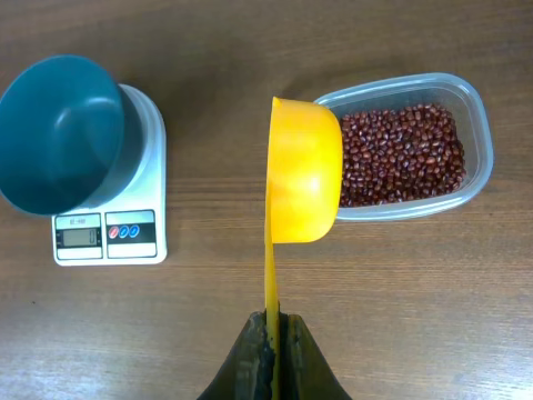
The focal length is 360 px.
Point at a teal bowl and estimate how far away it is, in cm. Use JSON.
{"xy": [66, 138], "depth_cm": 43.6}
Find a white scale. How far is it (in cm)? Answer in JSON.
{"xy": [110, 233], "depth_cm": 43.0}
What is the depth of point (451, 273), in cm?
35.3
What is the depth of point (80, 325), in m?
0.445
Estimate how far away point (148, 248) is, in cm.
41.8
